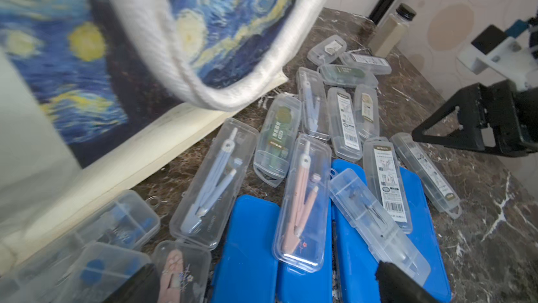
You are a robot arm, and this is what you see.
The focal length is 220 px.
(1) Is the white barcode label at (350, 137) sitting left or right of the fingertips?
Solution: Right, that's it.
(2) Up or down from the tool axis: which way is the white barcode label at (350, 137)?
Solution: You'd move down.
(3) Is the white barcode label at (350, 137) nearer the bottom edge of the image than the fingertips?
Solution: No.
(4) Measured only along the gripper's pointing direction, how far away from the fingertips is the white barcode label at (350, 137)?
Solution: Roughly 0.233 metres ahead of the tips.
